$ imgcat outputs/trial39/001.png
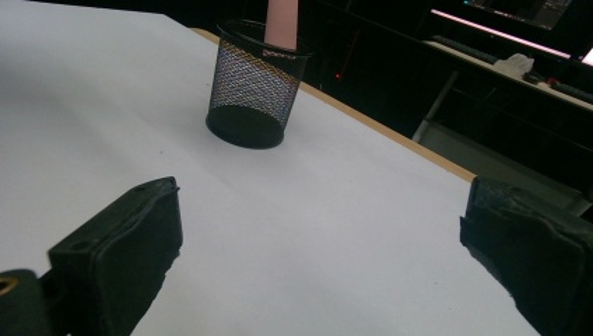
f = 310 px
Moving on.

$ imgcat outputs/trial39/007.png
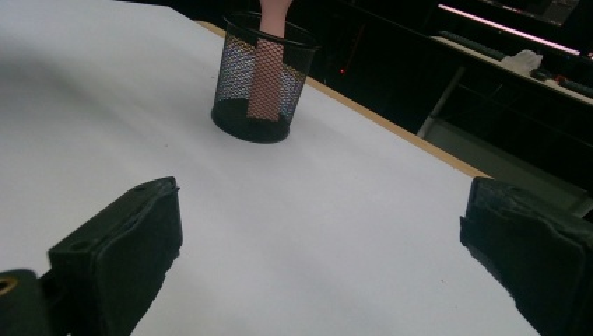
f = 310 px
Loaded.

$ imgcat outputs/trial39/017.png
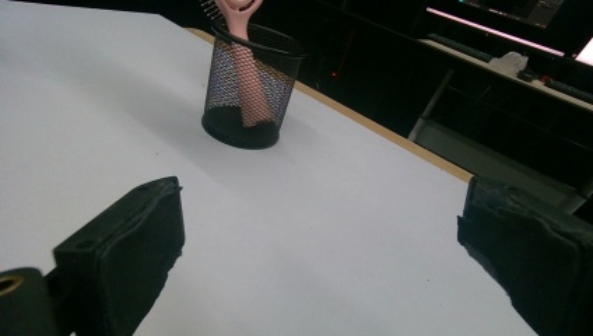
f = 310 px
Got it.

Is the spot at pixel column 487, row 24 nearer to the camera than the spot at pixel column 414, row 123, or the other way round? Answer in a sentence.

The spot at pixel column 487, row 24 sits closer.

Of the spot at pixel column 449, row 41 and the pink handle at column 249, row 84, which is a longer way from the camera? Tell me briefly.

the spot at pixel column 449, row 41

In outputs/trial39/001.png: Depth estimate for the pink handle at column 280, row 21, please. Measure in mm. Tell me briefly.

259 mm.

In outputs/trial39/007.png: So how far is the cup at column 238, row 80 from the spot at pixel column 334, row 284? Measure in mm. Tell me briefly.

approx 182 mm

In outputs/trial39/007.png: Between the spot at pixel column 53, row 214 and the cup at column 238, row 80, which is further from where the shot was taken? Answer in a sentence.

I'd go with the cup at column 238, row 80.

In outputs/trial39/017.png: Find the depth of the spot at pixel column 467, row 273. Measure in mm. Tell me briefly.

Around 244 mm.

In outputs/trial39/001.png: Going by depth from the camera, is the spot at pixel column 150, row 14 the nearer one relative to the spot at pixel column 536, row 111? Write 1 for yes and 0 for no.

1

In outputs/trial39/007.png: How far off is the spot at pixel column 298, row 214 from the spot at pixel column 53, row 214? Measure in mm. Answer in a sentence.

My estimate is 149 mm.

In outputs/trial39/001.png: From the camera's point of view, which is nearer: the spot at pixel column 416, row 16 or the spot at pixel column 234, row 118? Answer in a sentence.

Pretty sure it's the spot at pixel column 234, row 118.

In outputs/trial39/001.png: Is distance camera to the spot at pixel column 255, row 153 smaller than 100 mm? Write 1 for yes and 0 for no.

0

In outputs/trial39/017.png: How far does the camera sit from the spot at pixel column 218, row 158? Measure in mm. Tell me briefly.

271 mm, roughly.

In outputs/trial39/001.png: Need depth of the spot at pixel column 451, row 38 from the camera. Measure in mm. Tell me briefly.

Roughly 1436 mm from the viewpoint.

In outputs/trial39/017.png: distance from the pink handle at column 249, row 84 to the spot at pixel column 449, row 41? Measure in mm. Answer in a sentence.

It comes to 1392 mm.

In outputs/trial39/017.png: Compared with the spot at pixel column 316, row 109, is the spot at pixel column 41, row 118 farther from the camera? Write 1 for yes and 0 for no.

0

